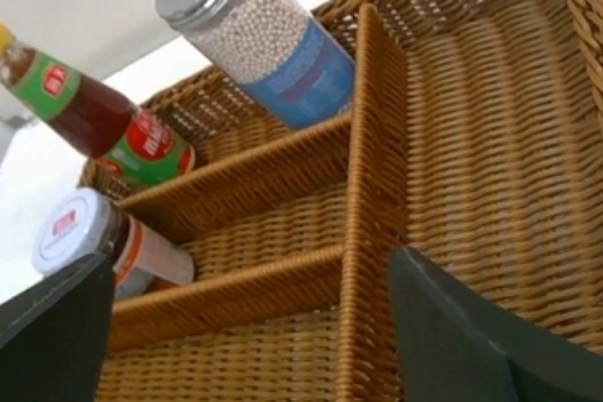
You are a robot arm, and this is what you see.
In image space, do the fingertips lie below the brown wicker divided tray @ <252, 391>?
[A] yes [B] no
[B]

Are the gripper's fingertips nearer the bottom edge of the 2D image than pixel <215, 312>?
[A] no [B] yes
[A]

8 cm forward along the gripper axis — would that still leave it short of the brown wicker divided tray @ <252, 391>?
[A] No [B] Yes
[A]

